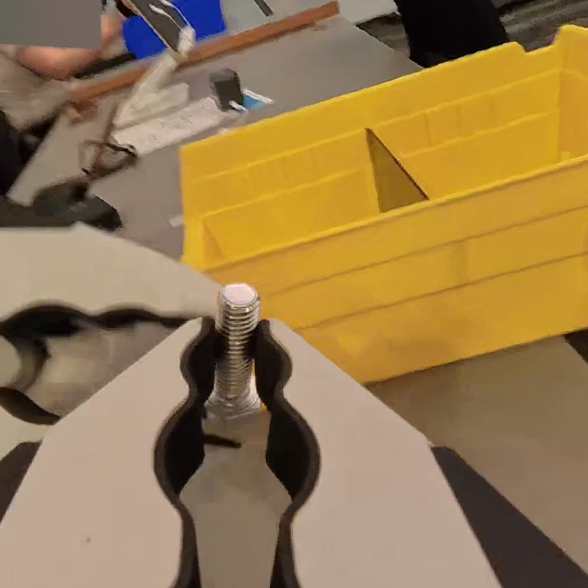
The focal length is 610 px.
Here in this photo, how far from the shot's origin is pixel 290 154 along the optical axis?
47.4 cm

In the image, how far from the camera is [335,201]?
0.491 metres

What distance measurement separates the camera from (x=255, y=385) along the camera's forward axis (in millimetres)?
136

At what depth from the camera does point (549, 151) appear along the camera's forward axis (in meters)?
0.495

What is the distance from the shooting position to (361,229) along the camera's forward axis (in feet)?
0.934
